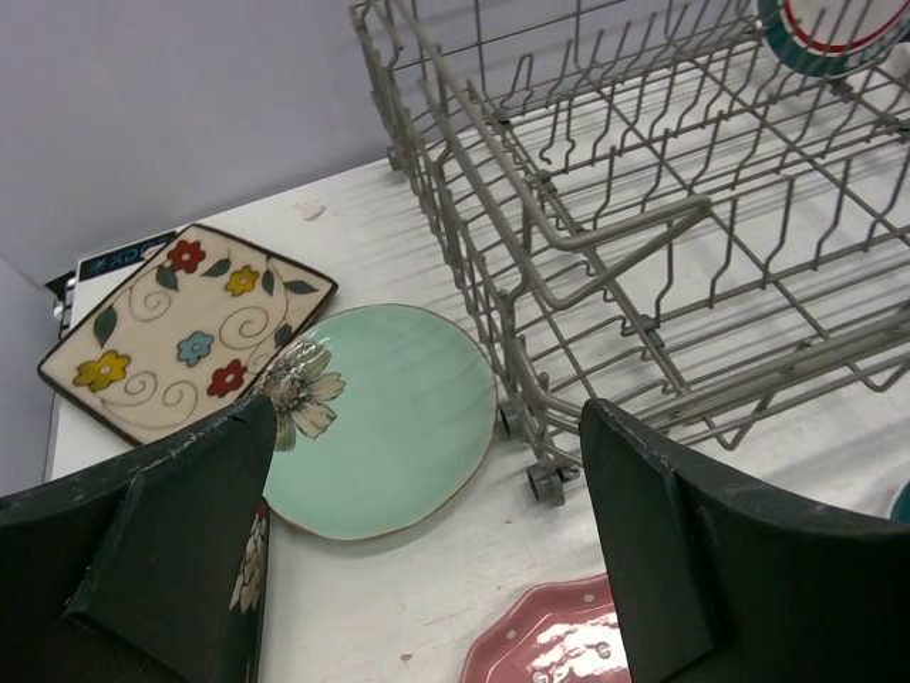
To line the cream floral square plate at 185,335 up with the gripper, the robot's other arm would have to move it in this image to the right.
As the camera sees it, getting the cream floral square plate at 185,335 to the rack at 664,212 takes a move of 32 centimeters to the right, 4 centimeters up and 31 centimeters back.
